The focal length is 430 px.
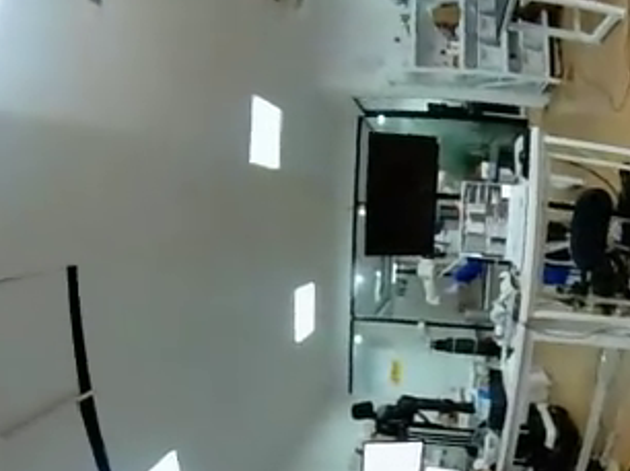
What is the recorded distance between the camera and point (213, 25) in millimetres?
2729

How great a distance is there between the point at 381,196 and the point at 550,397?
2.679m

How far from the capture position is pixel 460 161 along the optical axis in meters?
5.650

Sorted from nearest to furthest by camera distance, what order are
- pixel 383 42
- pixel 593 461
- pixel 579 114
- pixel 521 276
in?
pixel 521 276 → pixel 593 461 → pixel 579 114 → pixel 383 42

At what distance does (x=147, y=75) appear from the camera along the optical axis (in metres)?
2.176

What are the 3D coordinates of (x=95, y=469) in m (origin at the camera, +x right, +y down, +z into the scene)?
(-1.154, 1.067, 1.740)

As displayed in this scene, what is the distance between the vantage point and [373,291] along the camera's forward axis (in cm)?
563.6

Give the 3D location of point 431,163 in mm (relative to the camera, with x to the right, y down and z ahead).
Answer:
(556, -369, 2077)

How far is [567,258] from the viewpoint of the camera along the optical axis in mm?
2566

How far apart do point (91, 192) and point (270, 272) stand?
2245 mm

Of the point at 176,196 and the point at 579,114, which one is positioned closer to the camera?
the point at 176,196

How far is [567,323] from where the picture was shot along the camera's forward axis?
164.3 cm

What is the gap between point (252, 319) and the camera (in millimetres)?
3596

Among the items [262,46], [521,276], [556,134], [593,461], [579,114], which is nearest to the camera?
[521,276]

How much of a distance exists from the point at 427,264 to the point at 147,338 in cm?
194.2

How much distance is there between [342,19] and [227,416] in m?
4.147

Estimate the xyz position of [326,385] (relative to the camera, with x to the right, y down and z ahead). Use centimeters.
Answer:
(13.1, 204.1, 568.7)

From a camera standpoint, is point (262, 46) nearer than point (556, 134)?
Yes

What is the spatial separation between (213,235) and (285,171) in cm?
136.9

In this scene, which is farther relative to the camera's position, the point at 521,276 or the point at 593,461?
the point at 593,461

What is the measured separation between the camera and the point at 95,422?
5.932 ft

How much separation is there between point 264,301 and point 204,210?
4.099 feet

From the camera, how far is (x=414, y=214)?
2.100 meters
